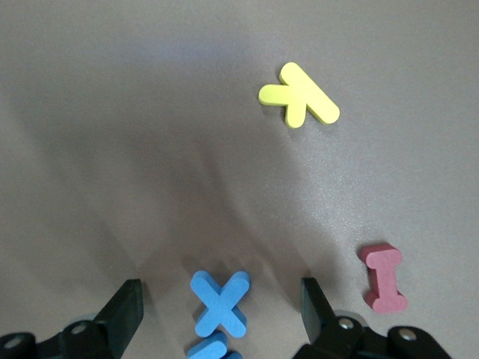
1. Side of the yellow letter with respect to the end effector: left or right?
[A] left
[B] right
B
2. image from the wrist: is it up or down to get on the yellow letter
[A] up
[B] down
A
